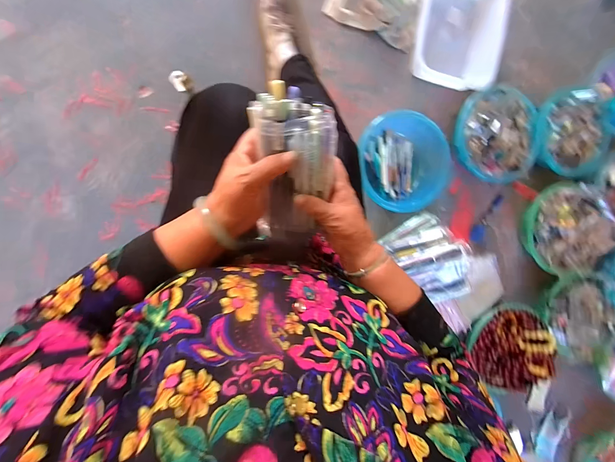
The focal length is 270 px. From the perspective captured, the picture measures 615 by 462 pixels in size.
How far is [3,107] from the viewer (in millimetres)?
670

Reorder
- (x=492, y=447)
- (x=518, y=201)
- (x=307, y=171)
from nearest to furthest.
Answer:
(x=492, y=447) < (x=307, y=171) < (x=518, y=201)

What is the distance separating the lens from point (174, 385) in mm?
182

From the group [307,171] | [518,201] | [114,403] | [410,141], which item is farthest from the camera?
[518,201]

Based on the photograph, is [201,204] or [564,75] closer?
[201,204]

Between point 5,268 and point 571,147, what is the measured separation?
1.526 m

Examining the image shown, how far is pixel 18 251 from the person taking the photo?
0.715 metres

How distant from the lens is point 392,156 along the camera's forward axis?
0.683 m

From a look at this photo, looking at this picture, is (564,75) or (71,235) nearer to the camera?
(71,235)

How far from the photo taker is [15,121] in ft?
2.213

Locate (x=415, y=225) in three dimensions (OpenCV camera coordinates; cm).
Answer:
(27.2, -1.4, 68.3)

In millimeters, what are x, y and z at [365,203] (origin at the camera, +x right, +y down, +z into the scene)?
(149, -70, 696)

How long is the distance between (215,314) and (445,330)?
0.298 meters

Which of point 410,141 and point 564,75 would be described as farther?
point 564,75

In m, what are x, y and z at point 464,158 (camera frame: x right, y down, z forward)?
(0.396, -0.182, 0.681)

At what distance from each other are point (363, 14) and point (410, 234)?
0.538 metres

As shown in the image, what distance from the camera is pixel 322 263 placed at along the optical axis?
0.422 m

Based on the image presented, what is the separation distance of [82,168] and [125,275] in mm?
636

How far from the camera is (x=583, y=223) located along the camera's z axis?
69.8 cm

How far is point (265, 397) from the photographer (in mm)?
191

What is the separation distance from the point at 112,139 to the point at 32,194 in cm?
24.6

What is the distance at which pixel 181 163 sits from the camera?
412 millimetres

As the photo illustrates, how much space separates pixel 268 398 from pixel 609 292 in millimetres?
1071
